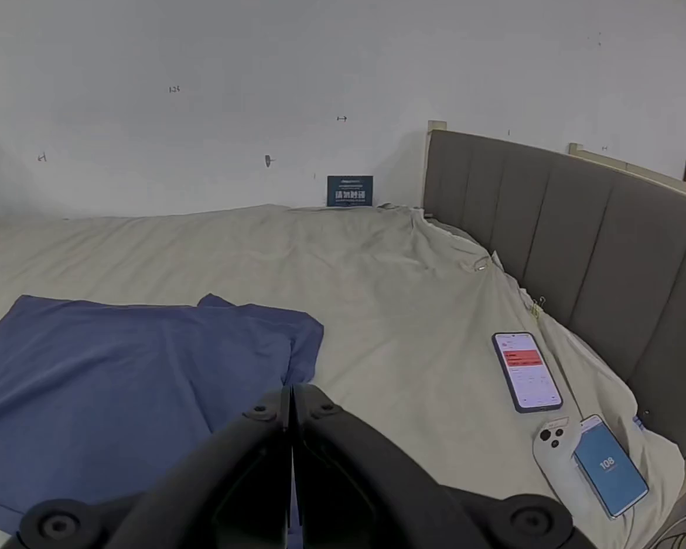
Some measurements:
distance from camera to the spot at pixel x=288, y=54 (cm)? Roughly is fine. 97
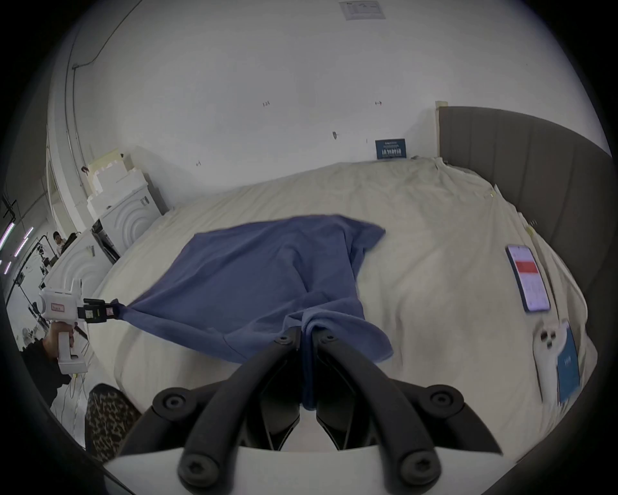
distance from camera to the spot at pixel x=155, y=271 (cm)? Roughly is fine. 51
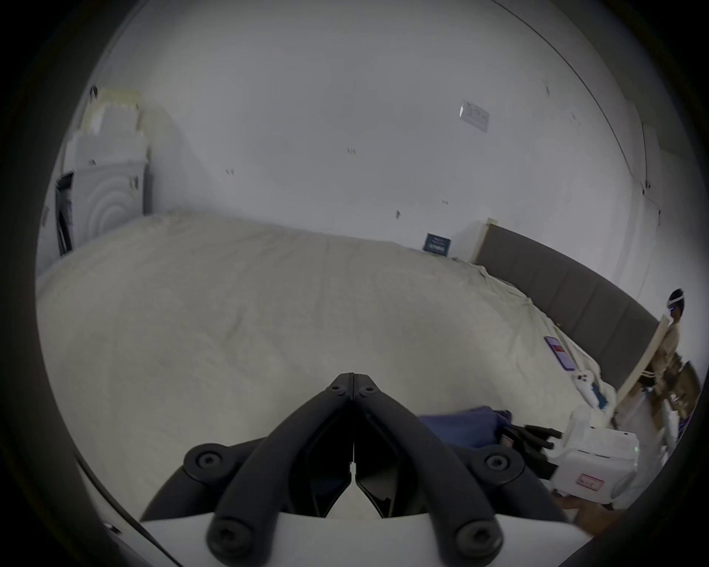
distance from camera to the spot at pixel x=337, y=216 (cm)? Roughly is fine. 110
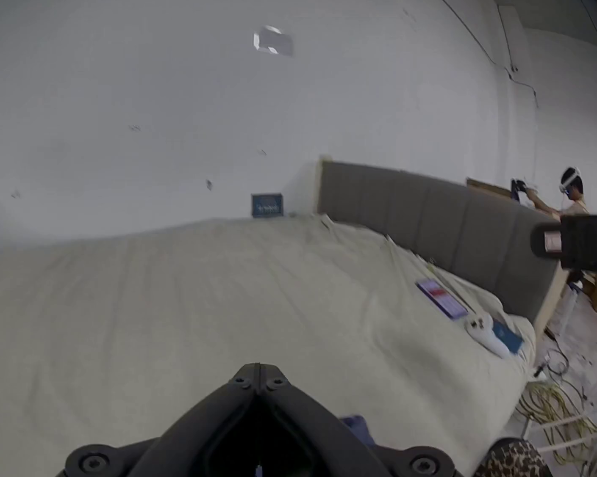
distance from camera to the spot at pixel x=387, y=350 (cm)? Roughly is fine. 41
